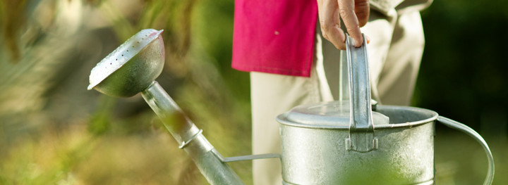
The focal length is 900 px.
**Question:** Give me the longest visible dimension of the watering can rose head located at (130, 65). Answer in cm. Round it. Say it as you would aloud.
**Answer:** Twelve centimetres

